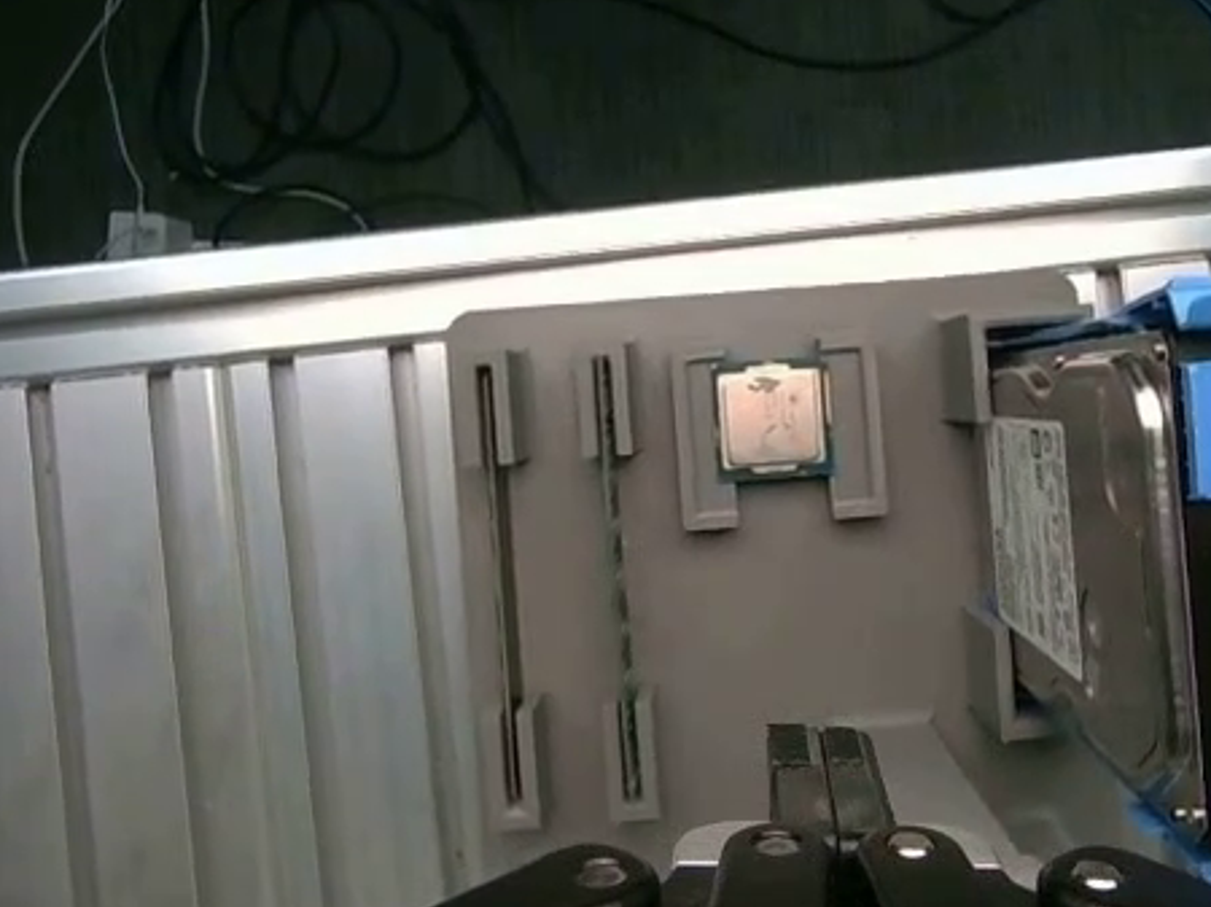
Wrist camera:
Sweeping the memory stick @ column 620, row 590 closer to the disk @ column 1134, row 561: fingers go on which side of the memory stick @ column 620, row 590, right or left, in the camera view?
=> left
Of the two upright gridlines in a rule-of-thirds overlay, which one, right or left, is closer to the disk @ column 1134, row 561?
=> right
